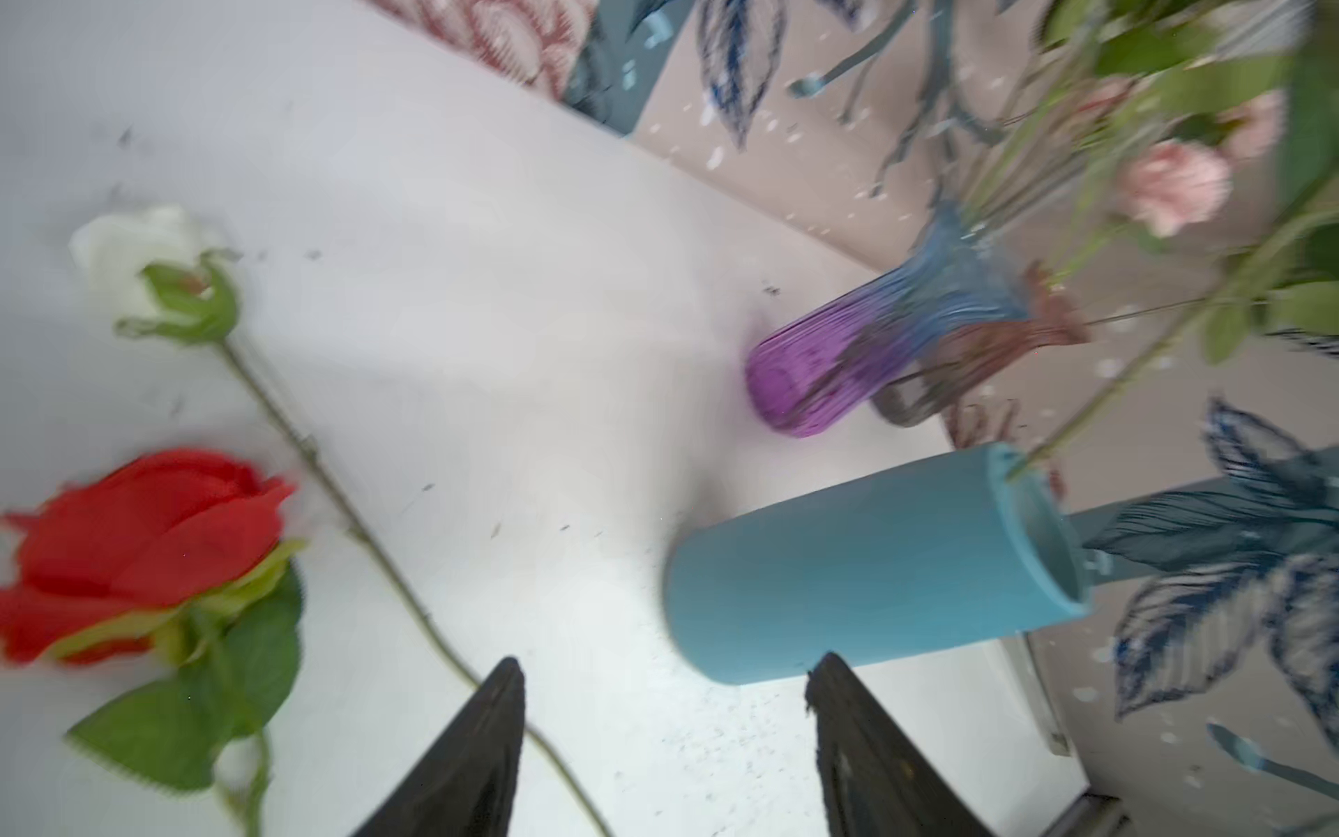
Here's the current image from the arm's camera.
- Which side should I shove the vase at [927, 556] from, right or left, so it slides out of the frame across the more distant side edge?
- right
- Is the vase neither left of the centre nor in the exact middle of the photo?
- yes
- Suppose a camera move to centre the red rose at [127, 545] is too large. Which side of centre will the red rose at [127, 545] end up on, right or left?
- right
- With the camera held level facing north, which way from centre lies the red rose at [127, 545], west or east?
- west
